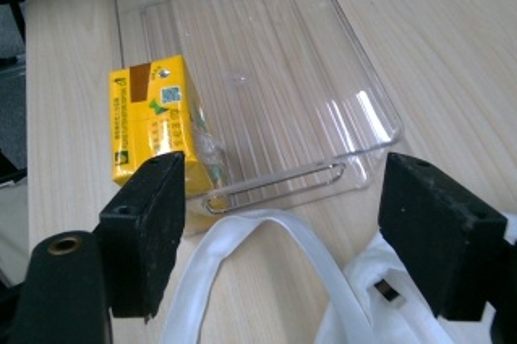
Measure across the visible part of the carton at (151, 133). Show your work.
True span ~ 3.9 cm
Edge pixels: (110, 144), (190, 124)
Span in pixels = sqrt((190 - 110)**2 + (144 - 124)**2) = 82 px
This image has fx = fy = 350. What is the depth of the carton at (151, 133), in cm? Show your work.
Depth = focal length * true span / span in pixels = 350 * 3.9 / 82 = 16.6 cm
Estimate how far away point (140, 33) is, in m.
0.351
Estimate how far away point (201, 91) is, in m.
0.313
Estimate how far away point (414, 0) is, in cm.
33.4
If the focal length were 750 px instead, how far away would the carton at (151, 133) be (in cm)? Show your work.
Depth = focal length * true span / span in pixels = 750 * 3.9 / 82 = 35.7 cm
